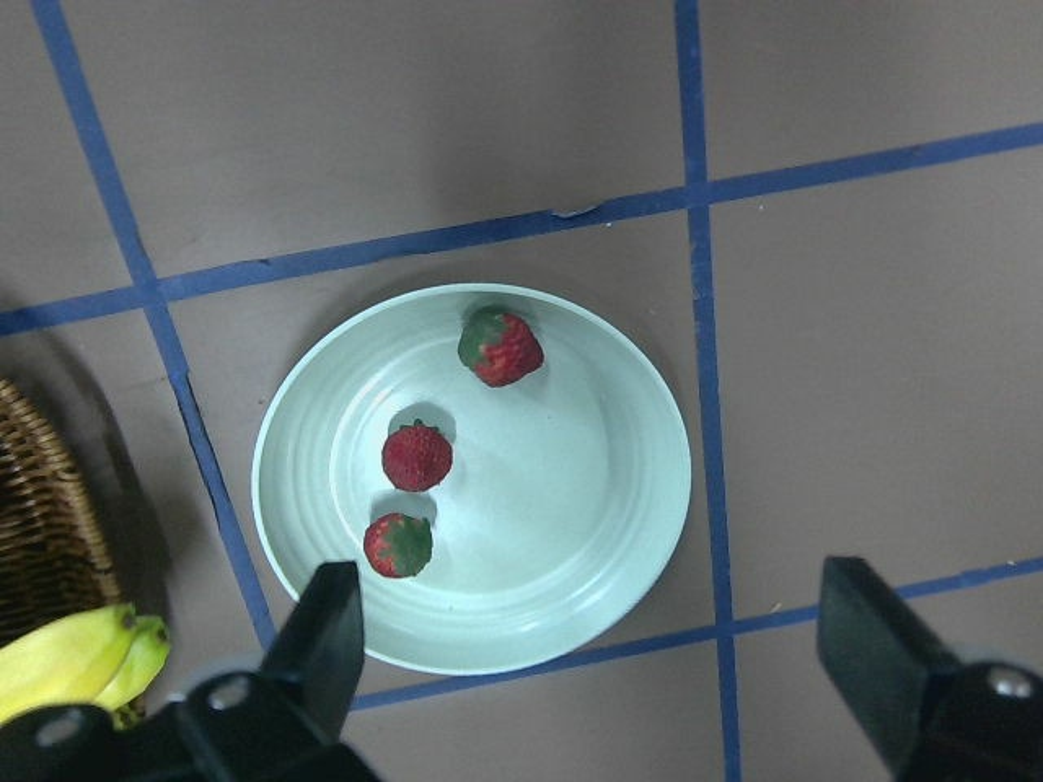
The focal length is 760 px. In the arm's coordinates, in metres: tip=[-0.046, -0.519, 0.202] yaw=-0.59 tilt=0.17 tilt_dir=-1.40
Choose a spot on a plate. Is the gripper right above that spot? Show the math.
Plate: pixel (559, 509)
Going straight down, the gripper lands at: (521, 352)
Gap right in the image ≈ 0.018 m
Gap up in the image ≈ -0.089 m
Image right, in the arm's axes = (cos(yaw), sin(yaw)) = (cos(-0.59), sin(-0.59)) = (0.831, -0.556)
Image up, in the arm's axes = (-sin(yaw), cos(yaw)) = (0.556, 0.831)
Move = gap right · image right + gap up · image up = 0.018 · (0.831, -0.556) + (-0.089) · (0.556, 0.831) = (-0.035, -0.084) m
Goal = tip + move = (-0.046, -0.519) + (-0.035, -0.084) = (-0.081, -0.603) m
Length of the move = √((-0.035)² + (-0.084)²) = 0.091 m
Lined up (within 0.02 m)? 0.091 ≥ 0.02, so no
